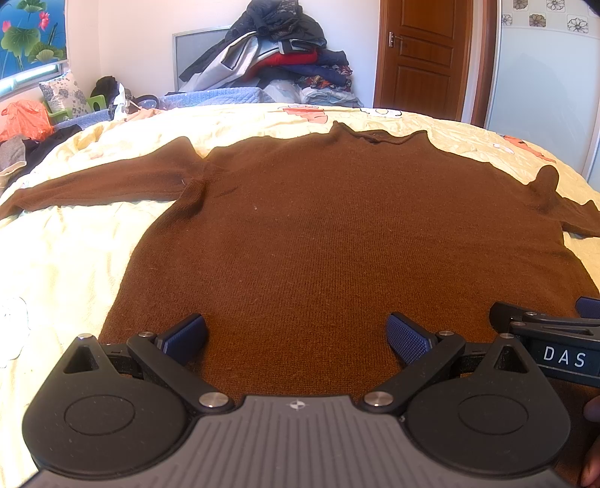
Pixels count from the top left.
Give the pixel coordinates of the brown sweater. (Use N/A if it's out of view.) (337, 232)
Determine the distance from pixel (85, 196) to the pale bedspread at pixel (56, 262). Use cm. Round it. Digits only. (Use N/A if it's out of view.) 11
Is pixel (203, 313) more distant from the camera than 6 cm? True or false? True.
